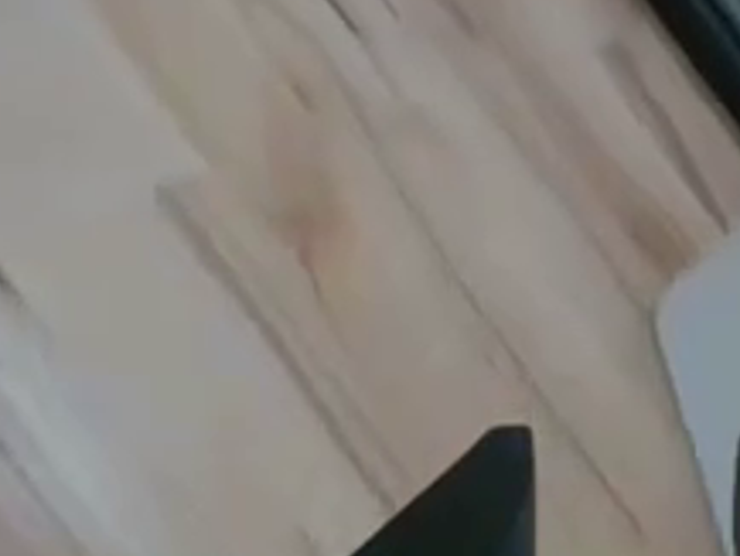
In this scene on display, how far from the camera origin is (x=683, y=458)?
39.0cm

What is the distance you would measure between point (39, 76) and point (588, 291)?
19.5cm

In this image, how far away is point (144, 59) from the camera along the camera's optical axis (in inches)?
14.25

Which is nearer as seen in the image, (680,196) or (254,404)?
(254,404)

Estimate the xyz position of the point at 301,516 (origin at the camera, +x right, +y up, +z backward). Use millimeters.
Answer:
(-18, -68, -323)

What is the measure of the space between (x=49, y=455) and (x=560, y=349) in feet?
0.564

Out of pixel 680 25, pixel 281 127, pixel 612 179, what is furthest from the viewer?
pixel 680 25

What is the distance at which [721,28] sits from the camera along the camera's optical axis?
0.468 m

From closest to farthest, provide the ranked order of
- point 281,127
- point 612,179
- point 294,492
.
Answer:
point 294,492 → point 281,127 → point 612,179

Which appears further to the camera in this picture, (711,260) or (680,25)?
(680,25)

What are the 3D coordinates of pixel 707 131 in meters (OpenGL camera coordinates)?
(0.146, 0.063, -0.465)

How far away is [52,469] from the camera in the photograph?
0.302 m

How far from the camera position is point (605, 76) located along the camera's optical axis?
450mm

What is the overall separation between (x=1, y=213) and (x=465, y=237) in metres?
0.148

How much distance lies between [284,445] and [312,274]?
0.056m

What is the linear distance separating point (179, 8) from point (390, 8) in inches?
3.16

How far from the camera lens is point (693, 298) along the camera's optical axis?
38.7 cm

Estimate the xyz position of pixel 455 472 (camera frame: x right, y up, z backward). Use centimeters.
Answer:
(0.8, -1.7, -9.5)

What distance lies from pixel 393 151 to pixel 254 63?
0.055m

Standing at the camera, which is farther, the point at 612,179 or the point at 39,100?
the point at 612,179

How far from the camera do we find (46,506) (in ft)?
0.976

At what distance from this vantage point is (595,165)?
0.428 m

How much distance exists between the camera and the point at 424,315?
0.367 m
